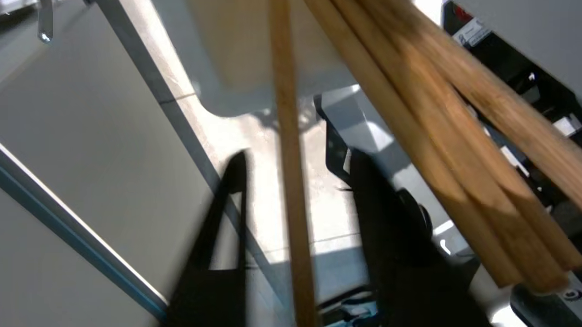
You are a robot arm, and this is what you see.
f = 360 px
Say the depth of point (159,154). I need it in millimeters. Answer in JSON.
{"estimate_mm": 606}

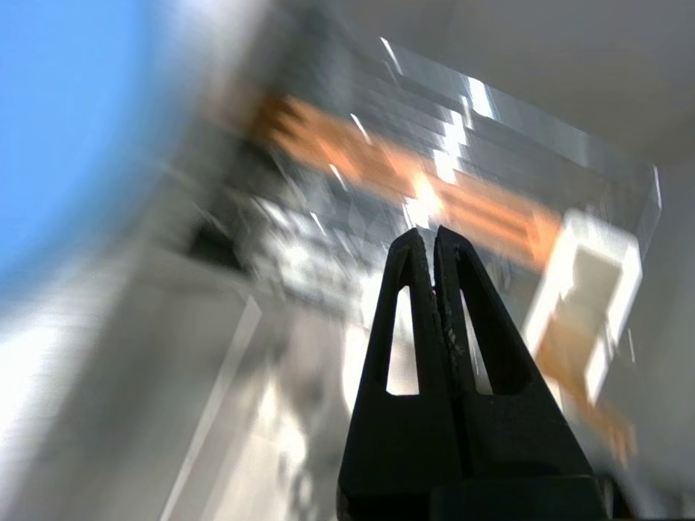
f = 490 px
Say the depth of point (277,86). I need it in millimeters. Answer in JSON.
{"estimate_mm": 484}

